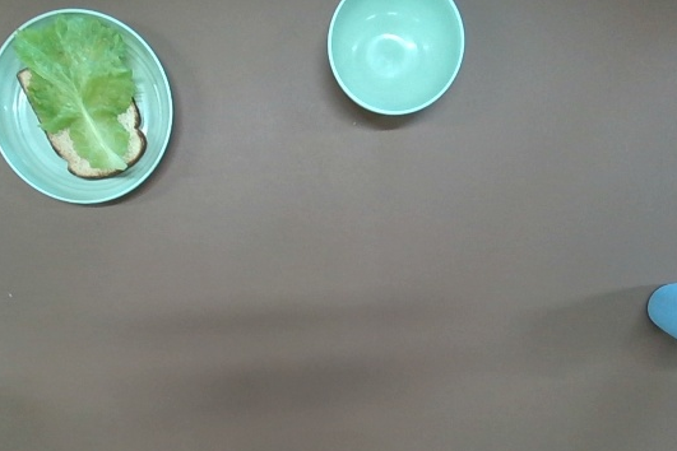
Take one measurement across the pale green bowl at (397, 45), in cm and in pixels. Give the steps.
True size ≈ 13.5 cm
Edge pixels: (327, 47), (464, 47)
Size in pixels = 464 - 327 = 137 px
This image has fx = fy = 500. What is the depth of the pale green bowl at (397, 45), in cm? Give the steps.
Distance from the camera = focal length * true size / size in pixels = 500 * 13.5 / 137 = 49.3 cm
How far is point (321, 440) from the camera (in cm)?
61.1
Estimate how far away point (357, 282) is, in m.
0.58
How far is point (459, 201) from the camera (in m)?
0.56
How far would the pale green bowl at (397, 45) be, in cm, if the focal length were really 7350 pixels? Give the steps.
Distance from the camera = focal length * true size / size in pixels = 7350 * 13.5 / 137 = 724.3 cm
